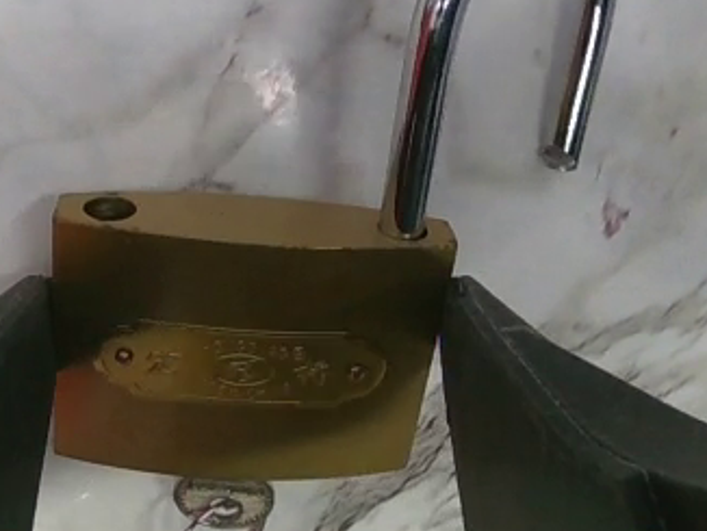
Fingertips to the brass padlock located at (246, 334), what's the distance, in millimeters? 14 mm
